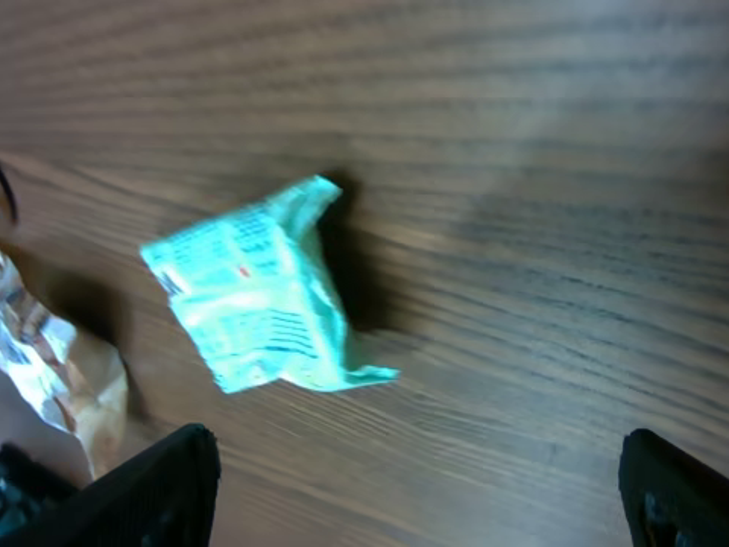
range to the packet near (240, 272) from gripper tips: 10.4 cm
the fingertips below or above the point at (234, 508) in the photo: above
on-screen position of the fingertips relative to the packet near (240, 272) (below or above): below
